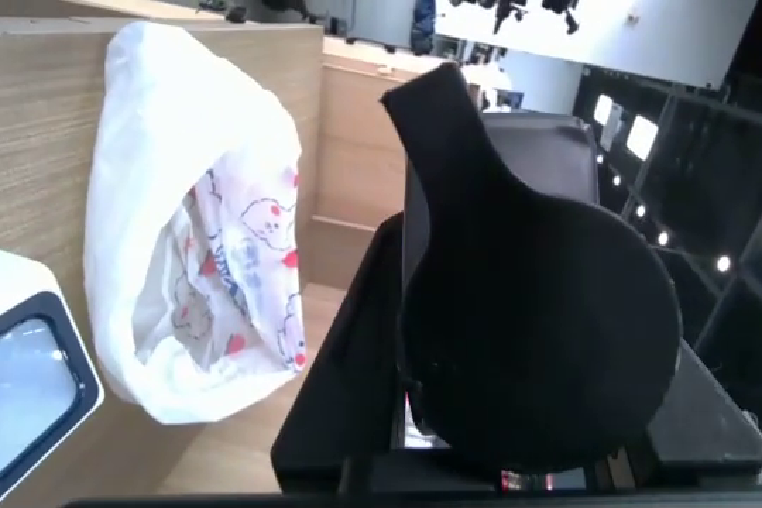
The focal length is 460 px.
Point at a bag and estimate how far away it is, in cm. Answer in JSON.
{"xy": [191, 256], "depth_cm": 47.2}
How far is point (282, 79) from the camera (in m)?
0.603
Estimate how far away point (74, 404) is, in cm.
27.5
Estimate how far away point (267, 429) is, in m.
0.589
